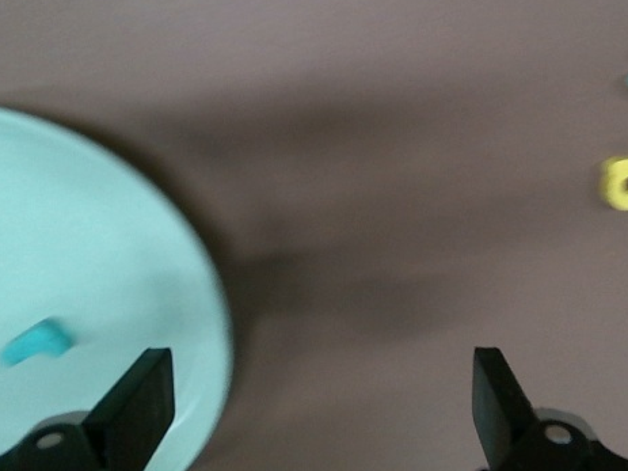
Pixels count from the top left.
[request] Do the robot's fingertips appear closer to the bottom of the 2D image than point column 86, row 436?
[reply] No.
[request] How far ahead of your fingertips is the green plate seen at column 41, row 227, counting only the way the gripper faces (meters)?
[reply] About 0.054 meters.
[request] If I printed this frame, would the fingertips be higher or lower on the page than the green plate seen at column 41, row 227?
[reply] Lower.
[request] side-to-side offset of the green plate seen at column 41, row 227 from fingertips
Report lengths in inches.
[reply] 4.7 inches left.
